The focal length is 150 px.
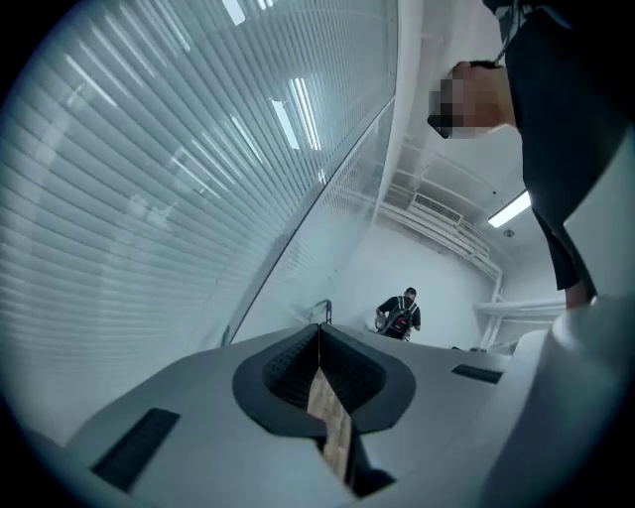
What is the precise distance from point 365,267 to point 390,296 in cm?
67.7

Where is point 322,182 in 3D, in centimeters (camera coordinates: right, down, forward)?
(2.1, -25.2, 50.3)

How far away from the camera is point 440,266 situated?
2.39 metres

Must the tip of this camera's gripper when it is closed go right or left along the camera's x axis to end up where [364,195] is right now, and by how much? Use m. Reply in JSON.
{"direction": "right", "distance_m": 0.376}

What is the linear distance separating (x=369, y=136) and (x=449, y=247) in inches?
103.84

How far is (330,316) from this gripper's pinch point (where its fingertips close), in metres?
2.47

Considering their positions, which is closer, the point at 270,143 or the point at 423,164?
the point at 270,143

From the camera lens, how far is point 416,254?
2.51 meters

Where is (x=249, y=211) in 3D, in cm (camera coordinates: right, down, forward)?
(-14.7, -9.0, 30.6)

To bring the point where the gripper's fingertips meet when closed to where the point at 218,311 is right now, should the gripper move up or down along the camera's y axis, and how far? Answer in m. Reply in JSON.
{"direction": "down", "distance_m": 0.107}

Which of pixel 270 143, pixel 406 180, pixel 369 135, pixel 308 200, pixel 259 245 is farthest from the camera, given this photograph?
pixel 406 180

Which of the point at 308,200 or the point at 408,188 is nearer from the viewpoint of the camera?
the point at 308,200

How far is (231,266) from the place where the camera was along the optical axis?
1.092 ft

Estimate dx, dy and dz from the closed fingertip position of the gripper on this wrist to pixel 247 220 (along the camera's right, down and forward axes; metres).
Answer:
(-0.163, -0.125, 0.204)

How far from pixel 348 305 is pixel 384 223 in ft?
5.43

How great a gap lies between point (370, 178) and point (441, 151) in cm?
153.1

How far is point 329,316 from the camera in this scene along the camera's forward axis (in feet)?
7.76

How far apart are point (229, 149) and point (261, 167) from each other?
0.264ft

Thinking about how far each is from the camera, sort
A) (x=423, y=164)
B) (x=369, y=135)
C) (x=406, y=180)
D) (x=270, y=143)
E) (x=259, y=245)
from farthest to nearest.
(x=406, y=180), (x=423, y=164), (x=369, y=135), (x=259, y=245), (x=270, y=143)

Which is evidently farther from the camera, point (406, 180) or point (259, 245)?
point (406, 180)

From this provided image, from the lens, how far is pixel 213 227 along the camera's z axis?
0.25 meters

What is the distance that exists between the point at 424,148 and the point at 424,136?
18.0 centimetres

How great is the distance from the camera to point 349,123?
44.4 centimetres

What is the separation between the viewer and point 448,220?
191.0 cm

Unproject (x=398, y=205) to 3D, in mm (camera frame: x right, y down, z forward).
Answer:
(1437, -833, 2396)

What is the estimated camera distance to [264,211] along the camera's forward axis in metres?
0.35

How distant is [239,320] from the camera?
463 mm
